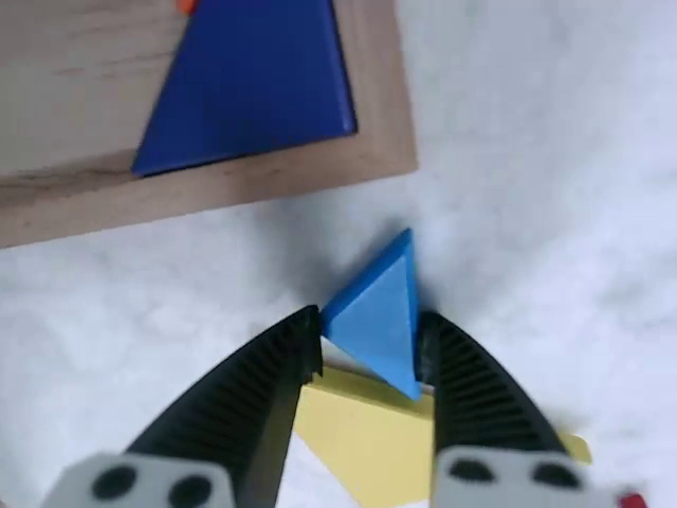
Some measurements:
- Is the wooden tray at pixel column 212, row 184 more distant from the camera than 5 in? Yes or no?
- no
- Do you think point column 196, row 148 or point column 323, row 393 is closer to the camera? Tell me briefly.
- I'd say point column 196, row 148.
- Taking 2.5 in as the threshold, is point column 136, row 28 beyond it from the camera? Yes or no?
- yes
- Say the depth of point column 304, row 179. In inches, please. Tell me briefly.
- Maybe 3.7 in.
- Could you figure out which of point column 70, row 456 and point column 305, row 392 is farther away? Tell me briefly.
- Point column 70, row 456.
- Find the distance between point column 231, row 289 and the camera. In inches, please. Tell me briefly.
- The depth is 4.6 in.
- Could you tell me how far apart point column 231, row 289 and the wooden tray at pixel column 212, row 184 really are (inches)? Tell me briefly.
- Best guess: 1.2 in.
